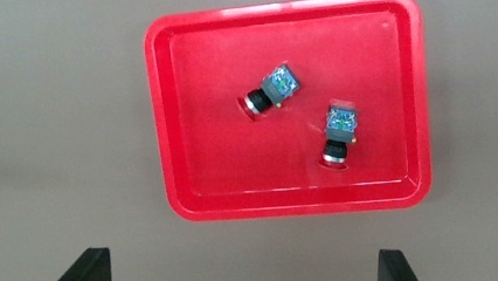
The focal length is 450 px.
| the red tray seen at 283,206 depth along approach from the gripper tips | 40 cm |
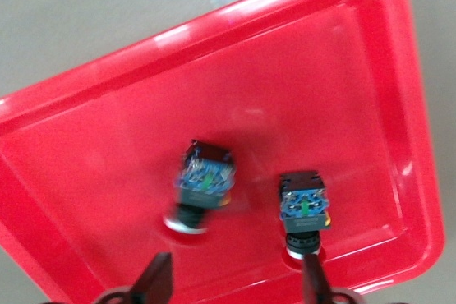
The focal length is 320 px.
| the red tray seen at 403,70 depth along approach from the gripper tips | 6 cm |
